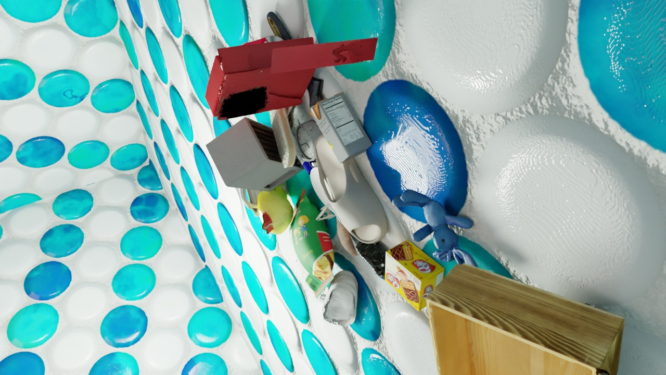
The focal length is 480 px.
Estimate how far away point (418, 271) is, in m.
0.899
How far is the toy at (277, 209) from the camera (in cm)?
133.5
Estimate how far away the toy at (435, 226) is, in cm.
81.3
